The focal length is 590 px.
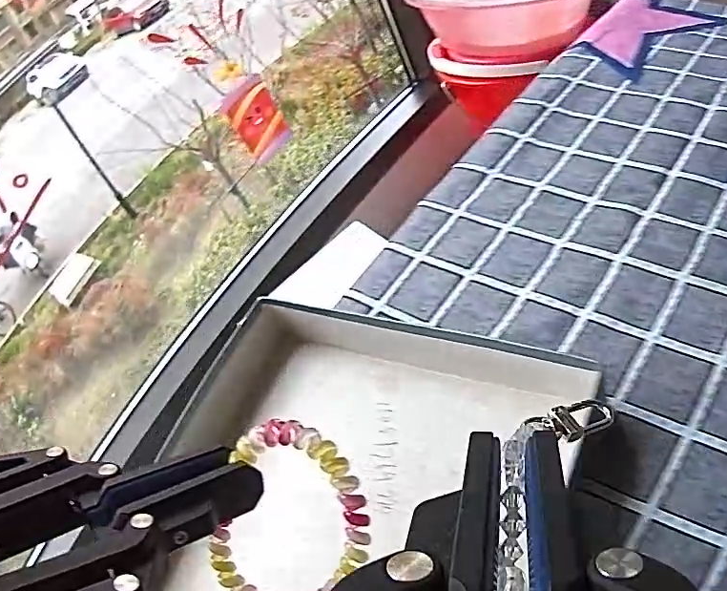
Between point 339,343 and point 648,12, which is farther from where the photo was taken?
point 648,12

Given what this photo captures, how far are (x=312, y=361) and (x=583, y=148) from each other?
235mm

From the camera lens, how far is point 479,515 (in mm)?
91

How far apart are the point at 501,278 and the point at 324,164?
912 millimetres

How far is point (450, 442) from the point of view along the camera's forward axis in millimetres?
277

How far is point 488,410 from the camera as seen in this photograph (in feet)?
0.925

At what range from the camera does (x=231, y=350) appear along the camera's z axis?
13.25 inches

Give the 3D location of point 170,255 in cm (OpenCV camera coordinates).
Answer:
(-34.3, -6.9, 99.4)

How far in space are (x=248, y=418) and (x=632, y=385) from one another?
215 millimetres

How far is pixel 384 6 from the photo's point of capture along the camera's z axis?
1165 millimetres

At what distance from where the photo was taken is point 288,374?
351mm

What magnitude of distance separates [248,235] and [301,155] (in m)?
0.189

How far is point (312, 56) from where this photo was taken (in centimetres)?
108.1

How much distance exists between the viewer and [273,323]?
35.5 cm

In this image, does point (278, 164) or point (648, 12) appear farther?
point (278, 164)

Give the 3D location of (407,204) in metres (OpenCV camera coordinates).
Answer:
(0.094, -0.198, 1.277)

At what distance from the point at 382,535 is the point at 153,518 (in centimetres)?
12.3

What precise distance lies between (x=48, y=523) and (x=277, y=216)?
0.998 m

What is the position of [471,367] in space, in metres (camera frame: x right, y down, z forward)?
(0.054, 0.036, 0.290)

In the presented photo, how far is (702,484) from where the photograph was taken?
21.4 cm

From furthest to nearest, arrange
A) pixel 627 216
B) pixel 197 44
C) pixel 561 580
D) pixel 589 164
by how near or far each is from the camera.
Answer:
pixel 197 44
pixel 589 164
pixel 627 216
pixel 561 580

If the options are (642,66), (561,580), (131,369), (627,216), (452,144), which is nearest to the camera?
(561,580)

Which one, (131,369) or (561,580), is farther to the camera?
(131,369)
